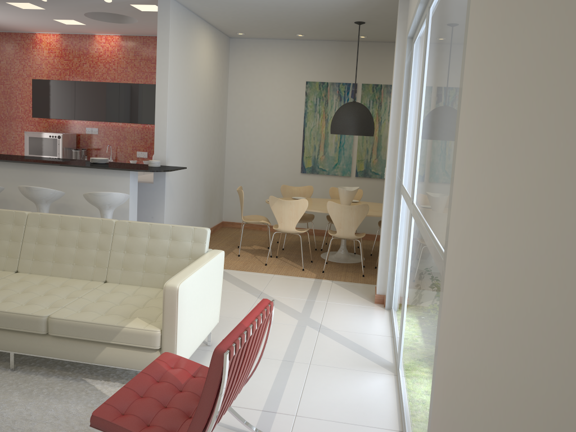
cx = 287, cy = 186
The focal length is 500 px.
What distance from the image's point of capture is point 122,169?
536cm

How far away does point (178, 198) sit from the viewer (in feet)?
21.4

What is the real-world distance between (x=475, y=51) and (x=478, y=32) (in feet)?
0.17

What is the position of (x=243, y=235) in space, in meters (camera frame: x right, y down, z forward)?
(-0.72, 0.79, 8.05)

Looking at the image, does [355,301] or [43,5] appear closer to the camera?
[355,301]

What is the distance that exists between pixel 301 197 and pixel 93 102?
3941mm

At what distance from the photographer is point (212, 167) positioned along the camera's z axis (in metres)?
7.83

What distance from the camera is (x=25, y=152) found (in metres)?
8.59

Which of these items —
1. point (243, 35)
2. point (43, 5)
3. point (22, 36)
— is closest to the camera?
point (43, 5)

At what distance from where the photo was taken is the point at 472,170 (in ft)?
4.08

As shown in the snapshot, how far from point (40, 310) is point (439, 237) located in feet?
8.75

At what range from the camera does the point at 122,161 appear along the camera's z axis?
8814 mm

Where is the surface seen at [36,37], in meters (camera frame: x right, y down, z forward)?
(-4.47, -2.64, 8.85)

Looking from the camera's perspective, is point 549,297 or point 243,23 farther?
point 243,23

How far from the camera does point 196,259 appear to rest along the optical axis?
12.7 feet

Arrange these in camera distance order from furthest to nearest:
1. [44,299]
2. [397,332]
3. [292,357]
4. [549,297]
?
[397,332] → [292,357] → [44,299] → [549,297]

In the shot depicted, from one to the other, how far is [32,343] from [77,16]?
17.9ft

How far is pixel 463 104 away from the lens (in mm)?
1440

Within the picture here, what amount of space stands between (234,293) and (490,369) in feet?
14.5

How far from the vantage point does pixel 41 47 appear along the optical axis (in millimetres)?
8849

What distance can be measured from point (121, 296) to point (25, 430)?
1091 millimetres

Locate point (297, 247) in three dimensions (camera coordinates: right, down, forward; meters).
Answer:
(0.15, 0.91, 7.45)

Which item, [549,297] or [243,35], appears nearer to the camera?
[549,297]
